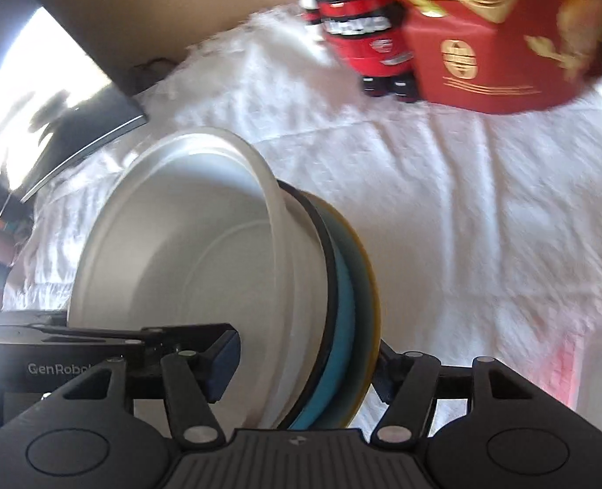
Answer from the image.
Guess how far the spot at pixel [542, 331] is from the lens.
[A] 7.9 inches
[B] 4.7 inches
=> A
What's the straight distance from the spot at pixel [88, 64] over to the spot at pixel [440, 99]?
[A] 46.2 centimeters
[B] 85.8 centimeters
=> A
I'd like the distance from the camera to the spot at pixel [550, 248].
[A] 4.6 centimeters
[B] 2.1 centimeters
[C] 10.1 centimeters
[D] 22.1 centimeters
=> D
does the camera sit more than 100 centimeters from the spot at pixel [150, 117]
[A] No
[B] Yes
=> A
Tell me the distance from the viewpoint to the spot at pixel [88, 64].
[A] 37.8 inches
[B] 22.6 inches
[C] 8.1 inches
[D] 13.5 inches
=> D
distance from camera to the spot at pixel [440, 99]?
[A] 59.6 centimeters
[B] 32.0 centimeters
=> B
